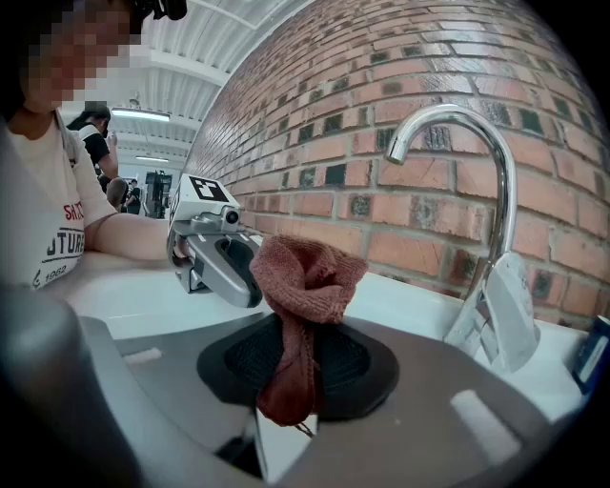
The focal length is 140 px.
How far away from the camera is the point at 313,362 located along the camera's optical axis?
0.286ft

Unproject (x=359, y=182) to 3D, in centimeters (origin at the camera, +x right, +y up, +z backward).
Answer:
(9.9, 10.5, -23.7)

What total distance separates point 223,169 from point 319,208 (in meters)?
0.717

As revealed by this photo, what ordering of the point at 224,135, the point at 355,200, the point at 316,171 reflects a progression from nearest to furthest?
the point at 355,200
the point at 316,171
the point at 224,135

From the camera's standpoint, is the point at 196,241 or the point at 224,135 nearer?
the point at 196,241

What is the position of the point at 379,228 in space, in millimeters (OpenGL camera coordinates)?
(123, 21, -219)

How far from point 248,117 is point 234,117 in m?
0.248

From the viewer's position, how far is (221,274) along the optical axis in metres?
0.113

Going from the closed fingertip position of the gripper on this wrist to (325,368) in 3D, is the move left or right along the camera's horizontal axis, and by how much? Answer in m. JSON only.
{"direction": "right", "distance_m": 0.021}

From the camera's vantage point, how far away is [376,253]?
0.225 m

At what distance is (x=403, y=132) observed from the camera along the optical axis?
0.358 feet

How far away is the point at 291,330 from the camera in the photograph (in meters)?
0.086

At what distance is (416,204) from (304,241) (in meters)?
0.198

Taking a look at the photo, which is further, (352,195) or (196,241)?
(352,195)

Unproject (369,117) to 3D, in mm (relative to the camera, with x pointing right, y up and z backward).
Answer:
(123, 235, -210)

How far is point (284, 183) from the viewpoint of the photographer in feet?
1.202

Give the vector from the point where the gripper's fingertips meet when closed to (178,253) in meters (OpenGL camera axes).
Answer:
(-0.152, 0.038, -0.041)

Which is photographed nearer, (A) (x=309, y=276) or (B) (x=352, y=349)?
(B) (x=352, y=349)

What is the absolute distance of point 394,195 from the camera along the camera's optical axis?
0.661 ft

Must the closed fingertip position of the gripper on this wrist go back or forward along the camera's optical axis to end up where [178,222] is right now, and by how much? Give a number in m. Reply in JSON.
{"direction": "forward", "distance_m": 0.033}

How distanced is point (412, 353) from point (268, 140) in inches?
22.10

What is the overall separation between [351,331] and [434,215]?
0.207m

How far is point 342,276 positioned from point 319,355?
2.41 inches

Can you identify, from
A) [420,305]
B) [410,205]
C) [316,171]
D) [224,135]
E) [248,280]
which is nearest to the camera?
[248,280]

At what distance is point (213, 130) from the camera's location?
102.6 centimetres

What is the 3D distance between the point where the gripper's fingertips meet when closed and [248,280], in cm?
4.7

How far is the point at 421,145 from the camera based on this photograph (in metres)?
0.162
